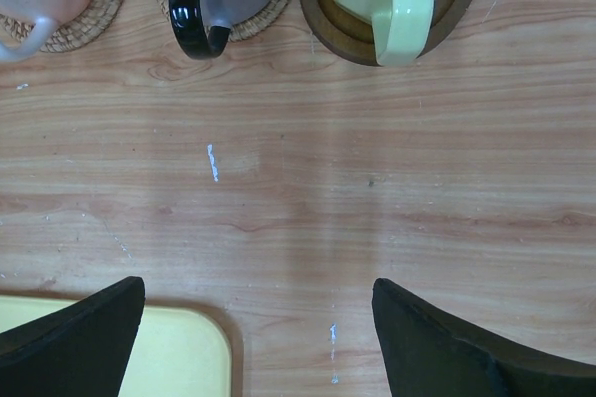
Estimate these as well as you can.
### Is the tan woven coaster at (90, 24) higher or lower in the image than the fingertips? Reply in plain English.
The tan woven coaster at (90, 24) is higher in the image.

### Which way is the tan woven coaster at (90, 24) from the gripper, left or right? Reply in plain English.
In the photo, the tan woven coaster at (90, 24) is found to the left of the gripper.

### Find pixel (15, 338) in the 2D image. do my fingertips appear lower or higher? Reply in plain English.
In the 2D image, the fingertips appear higher than pixel (15, 338).

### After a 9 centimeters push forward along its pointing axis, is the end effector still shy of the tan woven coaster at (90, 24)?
yes

